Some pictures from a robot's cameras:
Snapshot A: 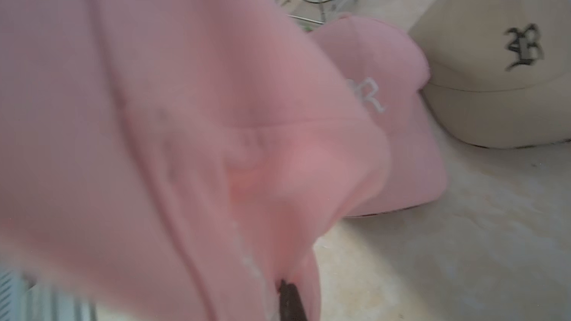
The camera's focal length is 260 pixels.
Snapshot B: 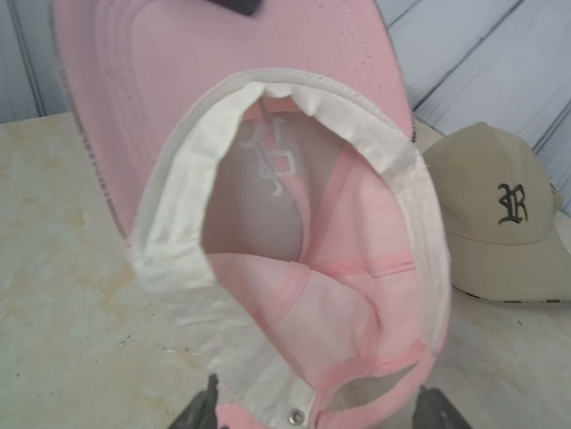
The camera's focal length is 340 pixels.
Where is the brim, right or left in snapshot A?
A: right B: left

A

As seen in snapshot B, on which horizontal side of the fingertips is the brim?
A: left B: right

A

